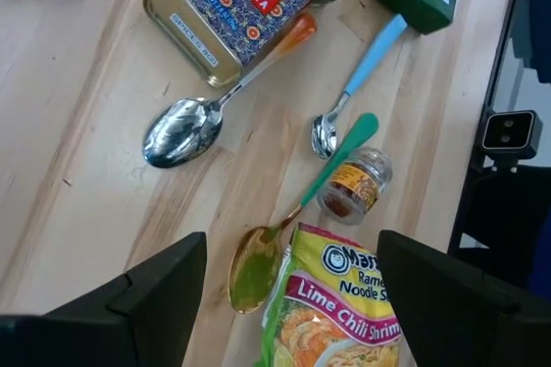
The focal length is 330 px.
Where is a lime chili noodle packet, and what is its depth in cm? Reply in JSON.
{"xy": [330, 321], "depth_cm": 22.7}
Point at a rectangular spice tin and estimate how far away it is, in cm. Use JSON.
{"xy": [226, 32], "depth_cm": 17.6}
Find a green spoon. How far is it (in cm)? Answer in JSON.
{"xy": [255, 264], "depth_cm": 22.2}
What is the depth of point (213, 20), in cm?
17.2
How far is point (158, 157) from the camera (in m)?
0.203
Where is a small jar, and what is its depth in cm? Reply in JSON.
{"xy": [348, 195], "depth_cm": 23.9}
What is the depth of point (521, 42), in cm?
131.8
